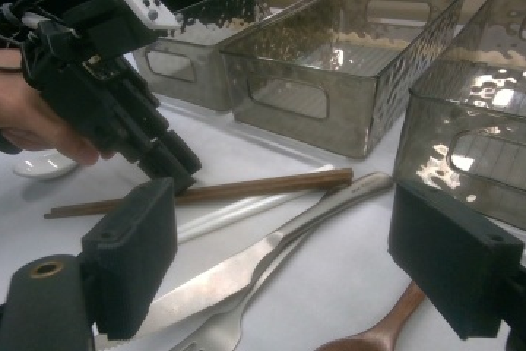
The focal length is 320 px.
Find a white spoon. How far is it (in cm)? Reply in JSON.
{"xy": [46, 167], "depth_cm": 30.6}
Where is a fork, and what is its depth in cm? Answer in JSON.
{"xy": [216, 337], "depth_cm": 17.5}
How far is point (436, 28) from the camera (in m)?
0.306
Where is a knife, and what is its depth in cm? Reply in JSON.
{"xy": [227, 278], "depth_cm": 20.3}
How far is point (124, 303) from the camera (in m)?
0.066
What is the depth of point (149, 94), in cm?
26.5
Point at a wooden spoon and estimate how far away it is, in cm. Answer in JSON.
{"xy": [386, 331], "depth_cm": 15.7}
